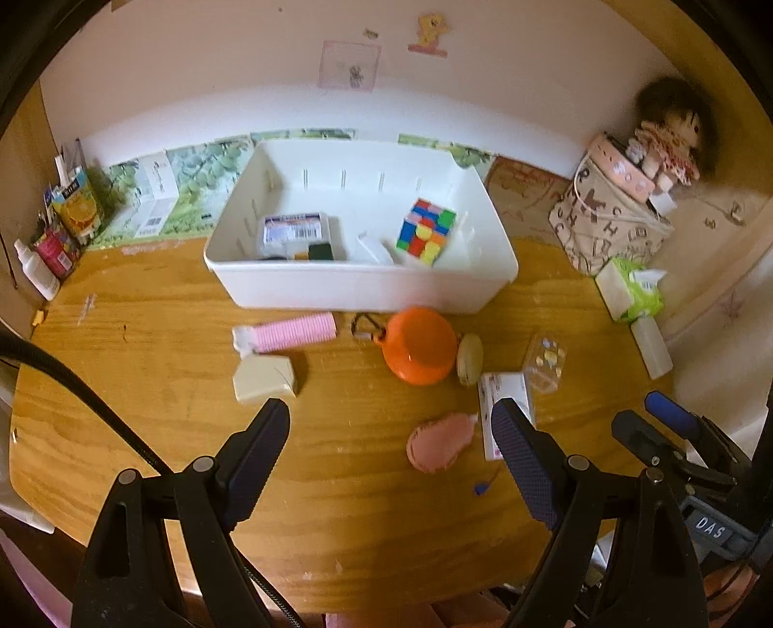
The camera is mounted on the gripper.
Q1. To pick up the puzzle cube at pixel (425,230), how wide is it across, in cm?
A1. 5.4

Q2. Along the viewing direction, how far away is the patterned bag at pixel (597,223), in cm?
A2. 35.7

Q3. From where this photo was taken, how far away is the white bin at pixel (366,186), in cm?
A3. 42.2

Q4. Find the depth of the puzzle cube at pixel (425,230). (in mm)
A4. 328

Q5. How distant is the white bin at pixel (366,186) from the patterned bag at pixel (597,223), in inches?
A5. 14.5

